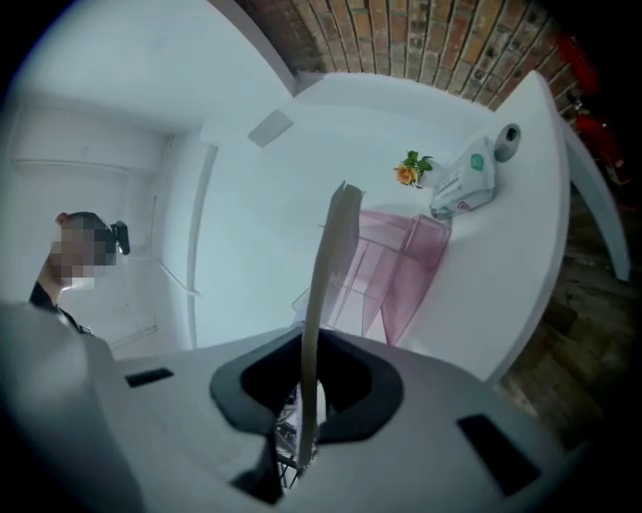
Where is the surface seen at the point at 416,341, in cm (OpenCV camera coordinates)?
(23.0, 18.7, 28.4)

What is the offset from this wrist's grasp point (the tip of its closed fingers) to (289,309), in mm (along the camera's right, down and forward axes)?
(-144, 232, 729)

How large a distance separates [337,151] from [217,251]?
0.994 meters

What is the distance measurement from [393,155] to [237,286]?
1146mm

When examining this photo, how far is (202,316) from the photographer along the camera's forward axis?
1.197 meters

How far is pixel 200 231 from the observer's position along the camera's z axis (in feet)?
3.382

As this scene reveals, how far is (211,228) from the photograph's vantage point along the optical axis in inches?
38.43

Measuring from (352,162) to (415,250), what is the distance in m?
0.529

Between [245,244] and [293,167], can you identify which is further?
[245,244]

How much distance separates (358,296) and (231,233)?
85.2cm

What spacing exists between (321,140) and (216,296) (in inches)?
49.80

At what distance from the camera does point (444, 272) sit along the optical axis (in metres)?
0.245

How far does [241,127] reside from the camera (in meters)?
0.615

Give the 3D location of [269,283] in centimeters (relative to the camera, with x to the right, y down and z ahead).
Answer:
(-27.0, 13.9, 85.4)

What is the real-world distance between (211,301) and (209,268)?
0.288 meters

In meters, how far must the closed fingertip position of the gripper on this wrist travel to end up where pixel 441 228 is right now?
0.327

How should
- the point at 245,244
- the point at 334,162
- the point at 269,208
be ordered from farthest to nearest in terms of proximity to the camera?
the point at 245,244, the point at 269,208, the point at 334,162

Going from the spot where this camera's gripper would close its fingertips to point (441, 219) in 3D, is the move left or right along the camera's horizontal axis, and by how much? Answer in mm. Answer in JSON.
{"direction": "right", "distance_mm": 280}

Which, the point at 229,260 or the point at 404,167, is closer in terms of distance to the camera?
the point at 404,167

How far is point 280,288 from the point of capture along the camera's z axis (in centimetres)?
83.3

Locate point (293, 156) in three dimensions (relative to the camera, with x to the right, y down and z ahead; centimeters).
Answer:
(-11.7, -53.2, 69.6)

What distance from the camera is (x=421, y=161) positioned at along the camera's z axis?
12.23 inches

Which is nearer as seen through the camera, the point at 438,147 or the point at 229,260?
the point at 438,147

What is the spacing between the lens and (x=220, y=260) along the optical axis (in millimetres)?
977

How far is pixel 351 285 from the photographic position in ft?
2.259

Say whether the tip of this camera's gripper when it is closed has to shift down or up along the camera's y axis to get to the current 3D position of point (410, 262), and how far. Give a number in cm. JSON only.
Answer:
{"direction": "up", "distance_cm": 4.7}

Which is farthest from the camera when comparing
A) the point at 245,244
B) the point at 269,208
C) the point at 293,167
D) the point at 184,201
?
the point at 184,201
